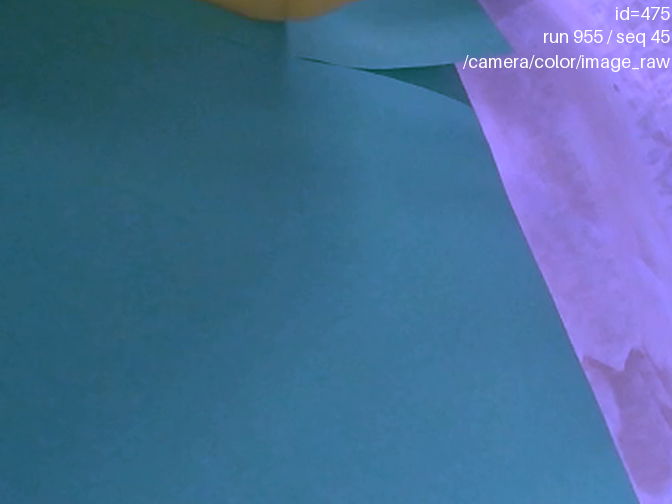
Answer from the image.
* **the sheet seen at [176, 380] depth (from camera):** 5.9 cm
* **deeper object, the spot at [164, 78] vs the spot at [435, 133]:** the spot at [435, 133]
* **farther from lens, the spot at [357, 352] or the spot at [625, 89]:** the spot at [625, 89]
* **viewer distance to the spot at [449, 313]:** 9.6 cm
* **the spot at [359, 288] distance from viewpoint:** 8.3 cm
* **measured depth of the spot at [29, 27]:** 6.0 cm
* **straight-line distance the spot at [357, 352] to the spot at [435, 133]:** 4.8 cm
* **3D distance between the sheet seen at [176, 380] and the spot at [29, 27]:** 3.4 cm
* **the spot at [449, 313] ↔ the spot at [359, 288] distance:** 1.9 cm
